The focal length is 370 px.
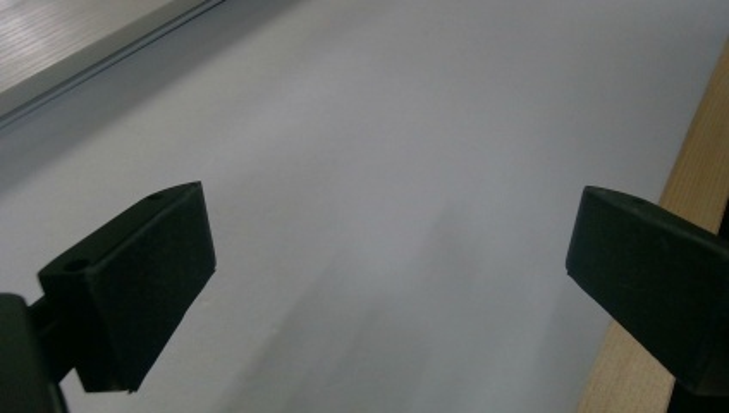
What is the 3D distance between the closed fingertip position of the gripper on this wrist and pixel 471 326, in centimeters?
5.5

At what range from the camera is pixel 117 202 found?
160 millimetres

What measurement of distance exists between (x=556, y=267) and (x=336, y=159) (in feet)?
0.344

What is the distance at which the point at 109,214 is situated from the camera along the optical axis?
156mm

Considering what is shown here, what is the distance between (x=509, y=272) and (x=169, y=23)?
9.13 inches

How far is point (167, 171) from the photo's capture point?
169 millimetres

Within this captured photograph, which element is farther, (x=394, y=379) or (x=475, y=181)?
(x=475, y=181)

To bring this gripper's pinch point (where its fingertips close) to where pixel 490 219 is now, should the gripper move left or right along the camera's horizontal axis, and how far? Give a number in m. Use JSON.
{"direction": "right", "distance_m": 0.044}

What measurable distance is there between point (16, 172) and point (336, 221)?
5.79 inches

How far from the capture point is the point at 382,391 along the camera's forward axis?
0.122 metres

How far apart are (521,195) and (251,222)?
0.389ft

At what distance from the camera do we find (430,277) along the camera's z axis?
145 millimetres

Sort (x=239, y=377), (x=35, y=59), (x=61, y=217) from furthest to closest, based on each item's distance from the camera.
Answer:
(x=35, y=59) > (x=61, y=217) > (x=239, y=377)

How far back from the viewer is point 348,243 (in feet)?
0.499

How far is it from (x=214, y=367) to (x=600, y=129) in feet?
0.680

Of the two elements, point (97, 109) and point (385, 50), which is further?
point (385, 50)

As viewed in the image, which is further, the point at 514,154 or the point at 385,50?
the point at 385,50

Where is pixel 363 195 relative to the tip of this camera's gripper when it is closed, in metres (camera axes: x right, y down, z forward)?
(-0.010, -0.007, 0.053)

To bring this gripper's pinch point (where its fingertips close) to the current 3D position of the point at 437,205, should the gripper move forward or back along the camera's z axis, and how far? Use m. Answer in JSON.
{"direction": "forward", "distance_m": 0.051}

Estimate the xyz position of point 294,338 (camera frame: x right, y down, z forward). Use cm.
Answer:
(-2.5, 4.6, 13.1)

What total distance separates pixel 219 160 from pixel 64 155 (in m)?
0.073

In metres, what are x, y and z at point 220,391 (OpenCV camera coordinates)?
(-0.047, 0.060, 0.121)

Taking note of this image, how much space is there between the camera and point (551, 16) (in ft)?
0.804

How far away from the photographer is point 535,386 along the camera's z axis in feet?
0.407

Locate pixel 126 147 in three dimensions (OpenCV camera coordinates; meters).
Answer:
(-0.114, -0.028, 0.177)

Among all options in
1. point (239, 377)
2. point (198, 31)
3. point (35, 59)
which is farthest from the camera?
point (198, 31)

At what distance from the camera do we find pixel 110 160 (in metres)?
0.172
